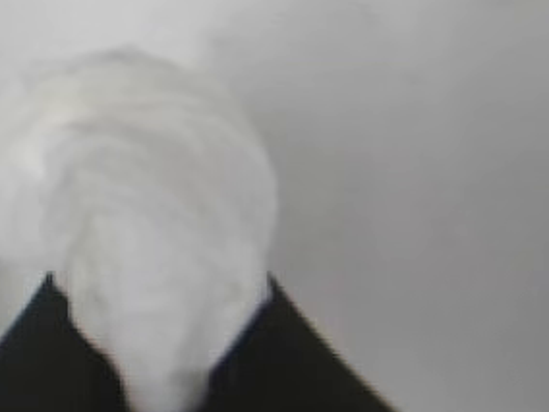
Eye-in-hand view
How far into the scene is the spot at (225, 60), counting from the camera (inches)? Just the number.
7.5
How far from the camera would you say the spot at (542, 171) is (inches)? Just the number.
7.7
Range to the spot at (418, 111) (inches)? Just the number.
7.5
How much is the distance from the spot at (418, 111) to the spot at (507, 43) (inches)? Just the number.
0.8
